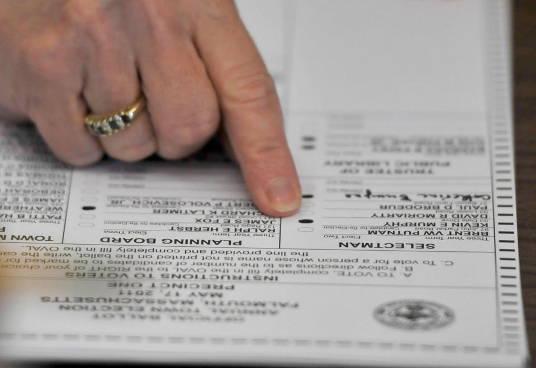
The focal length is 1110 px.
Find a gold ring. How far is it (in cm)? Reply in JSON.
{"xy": [114, 119], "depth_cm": 35.0}
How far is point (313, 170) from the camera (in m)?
0.362
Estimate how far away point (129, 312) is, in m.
0.313
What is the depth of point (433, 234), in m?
0.335
